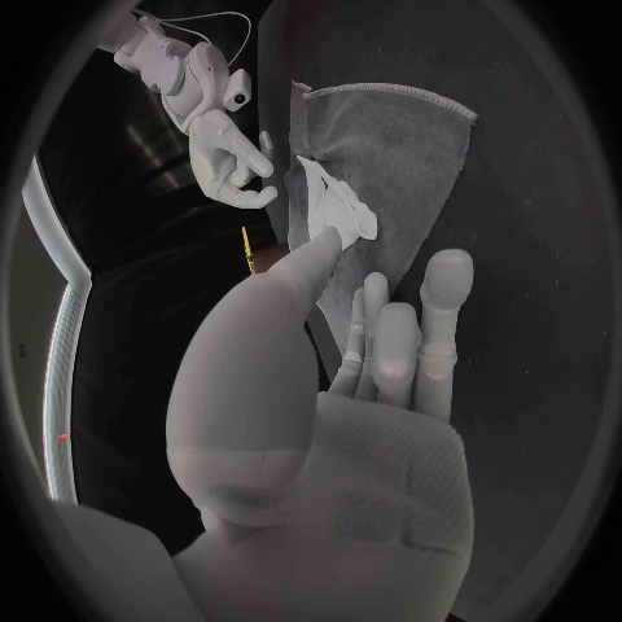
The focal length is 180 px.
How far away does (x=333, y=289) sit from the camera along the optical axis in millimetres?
289

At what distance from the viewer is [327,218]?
237 mm

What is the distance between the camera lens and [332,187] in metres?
0.204

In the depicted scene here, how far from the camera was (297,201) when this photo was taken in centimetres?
32.9

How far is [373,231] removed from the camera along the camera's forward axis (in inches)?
6.07

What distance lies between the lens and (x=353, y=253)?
214mm

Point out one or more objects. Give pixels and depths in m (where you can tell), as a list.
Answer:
- crumpled white sheet mask [337, 211]: 0.210 m
- grey mat [403, 144]

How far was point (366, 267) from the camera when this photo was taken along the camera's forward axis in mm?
197

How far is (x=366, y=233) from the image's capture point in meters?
0.164
